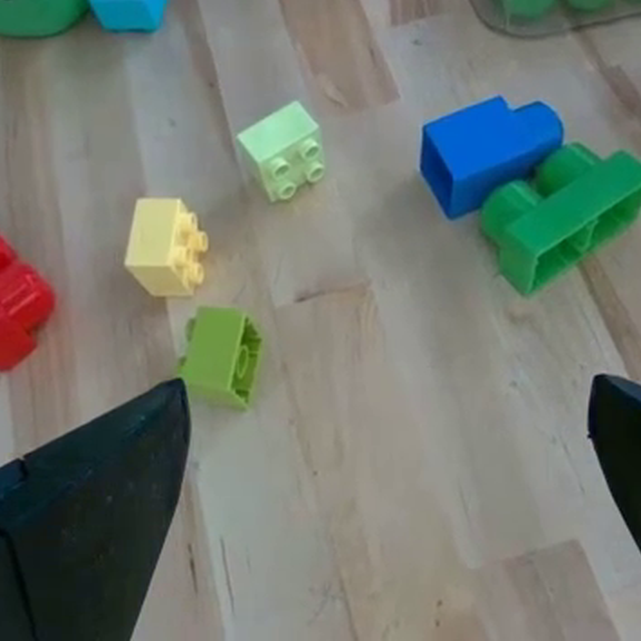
Query: To pan the camera from the blue brick at 486,153 toward the yellow brick at 165,247, which way should it turn, left or right?
Result: left
Query: Which direction would be a mistaken instruction for sliding from the pale green brick at 283,151 over to the blue brick at 486,153 in this image, right or left?
Result: left
Query: Would cropping away the right half of this picture keep the yellow brick at 165,247 in view?
Result: yes
Query: If someone viewed this photo upside down, would the olive-green brick at 221,357 look higher than the yellow brick at 165,247 to them?
Result: yes
Query: If a perception system reported the olive-green brick at 221,357's side relative to the gripper in the camera view without error, which side would it report, left or right?
Result: left
